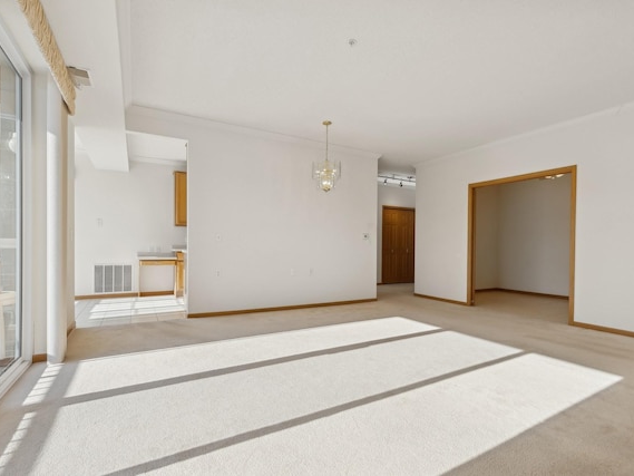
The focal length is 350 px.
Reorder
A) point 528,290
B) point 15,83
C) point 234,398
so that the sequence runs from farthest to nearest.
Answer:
1. point 528,290
2. point 15,83
3. point 234,398

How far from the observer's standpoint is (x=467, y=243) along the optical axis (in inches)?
251

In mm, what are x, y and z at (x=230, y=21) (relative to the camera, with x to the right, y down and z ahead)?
(-693, -1725, 2800)

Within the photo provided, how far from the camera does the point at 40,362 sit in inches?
126

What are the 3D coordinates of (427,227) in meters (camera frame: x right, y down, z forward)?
(2.30, -0.21, 7.30)

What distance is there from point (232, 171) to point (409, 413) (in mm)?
4216

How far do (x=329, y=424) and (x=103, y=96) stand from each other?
3.71 meters

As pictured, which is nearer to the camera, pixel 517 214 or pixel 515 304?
pixel 515 304

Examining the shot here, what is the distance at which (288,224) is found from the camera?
231 inches

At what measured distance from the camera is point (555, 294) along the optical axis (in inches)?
294

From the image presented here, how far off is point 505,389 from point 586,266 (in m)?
3.13

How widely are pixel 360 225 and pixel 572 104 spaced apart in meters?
3.59

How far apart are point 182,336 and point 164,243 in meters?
3.56

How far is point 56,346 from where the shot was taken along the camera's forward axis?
3137mm

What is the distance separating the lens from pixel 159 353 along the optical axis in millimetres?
3479

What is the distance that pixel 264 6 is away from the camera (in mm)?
2604

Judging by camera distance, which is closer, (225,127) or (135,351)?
(135,351)

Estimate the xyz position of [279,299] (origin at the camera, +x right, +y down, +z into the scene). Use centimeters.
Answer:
(-62, 101, 577)

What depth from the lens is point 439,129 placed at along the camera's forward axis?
5.32 meters

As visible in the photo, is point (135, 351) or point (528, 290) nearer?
point (135, 351)

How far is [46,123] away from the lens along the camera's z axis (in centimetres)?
324

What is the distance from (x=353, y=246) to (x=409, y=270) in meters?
4.33

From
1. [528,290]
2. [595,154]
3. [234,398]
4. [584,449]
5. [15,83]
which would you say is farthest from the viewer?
[528,290]
